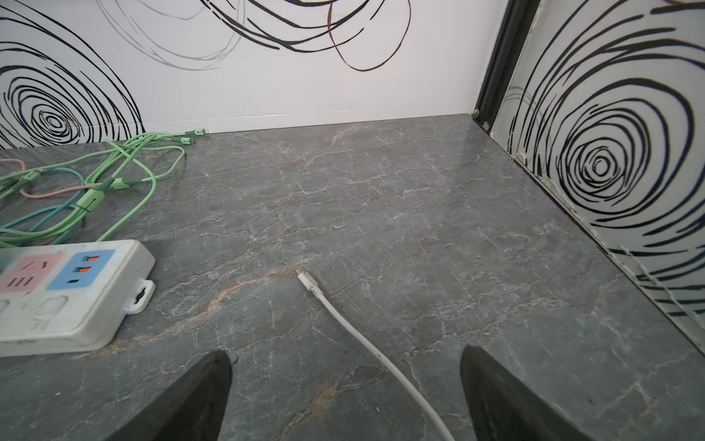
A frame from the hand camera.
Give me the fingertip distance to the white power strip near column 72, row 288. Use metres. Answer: 0.221 m away.
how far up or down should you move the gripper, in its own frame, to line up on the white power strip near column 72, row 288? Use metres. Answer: It's 0.039 m down in the gripper's frame.
